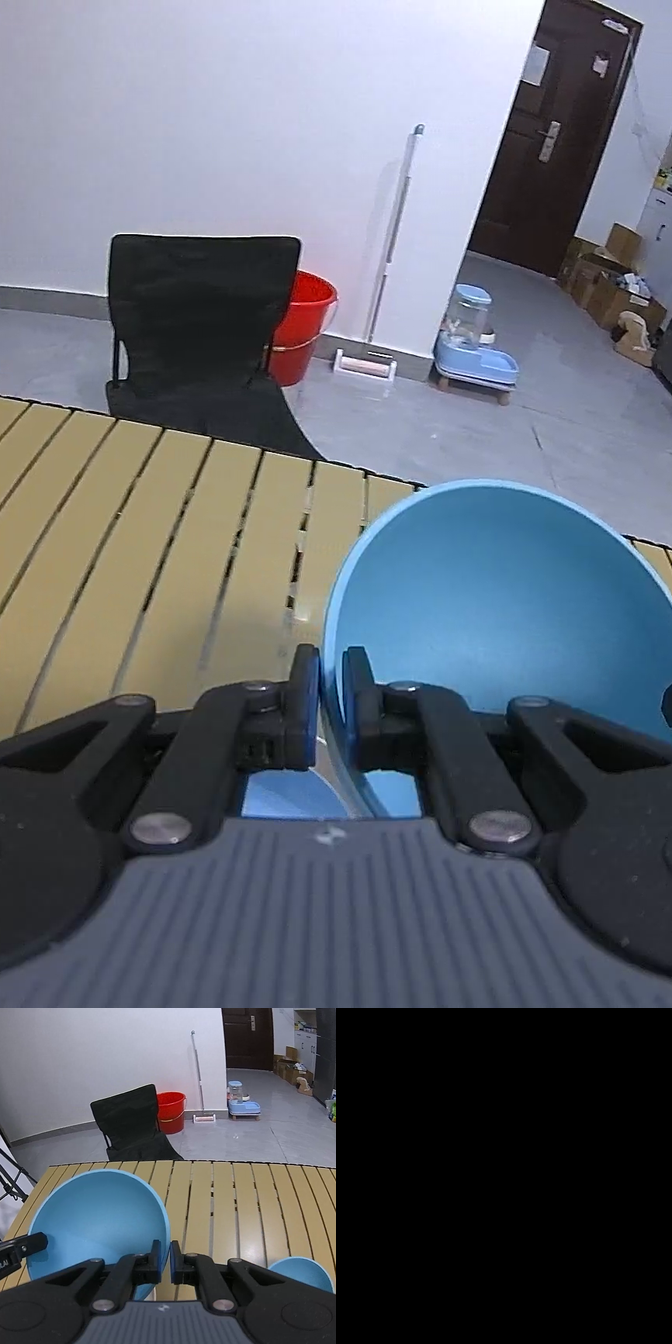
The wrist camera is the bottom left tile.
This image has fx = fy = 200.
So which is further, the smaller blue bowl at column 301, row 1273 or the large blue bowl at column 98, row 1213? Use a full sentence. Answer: Depth comparison of the smaller blue bowl at column 301, row 1273 and the large blue bowl at column 98, row 1213: the farther is the smaller blue bowl.
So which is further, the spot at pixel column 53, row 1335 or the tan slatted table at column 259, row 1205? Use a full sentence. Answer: Depth comparison of the spot at pixel column 53, row 1335 and the tan slatted table at column 259, row 1205: the farther is the tan slatted table at column 259, row 1205.
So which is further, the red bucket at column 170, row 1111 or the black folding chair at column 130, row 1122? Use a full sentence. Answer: Depth comparison of the red bucket at column 170, row 1111 and the black folding chair at column 130, row 1122: the farther is the red bucket.
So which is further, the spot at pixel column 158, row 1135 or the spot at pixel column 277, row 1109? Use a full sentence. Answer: Depth comparison of the spot at pixel column 158, row 1135 and the spot at pixel column 277, row 1109: the farther is the spot at pixel column 277, row 1109.
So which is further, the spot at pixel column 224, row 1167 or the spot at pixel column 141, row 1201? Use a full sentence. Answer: Depth comparison of the spot at pixel column 224, row 1167 and the spot at pixel column 141, row 1201: the farther is the spot at pixel column 224, row 1167.
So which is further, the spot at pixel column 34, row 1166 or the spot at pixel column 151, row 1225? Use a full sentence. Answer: Depth comparison of the spot at pixel column 34, row 1166 and the spot at pixel column 151, row 1225: the farther is the spot at pixel column 34, row 1166.
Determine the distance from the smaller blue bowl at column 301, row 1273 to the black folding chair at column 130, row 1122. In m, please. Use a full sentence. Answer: The direct distance between the smaller blue bowl at column 301, row 1273 and the black folding chair at column 130, row 1122 works out to 1.043 m.
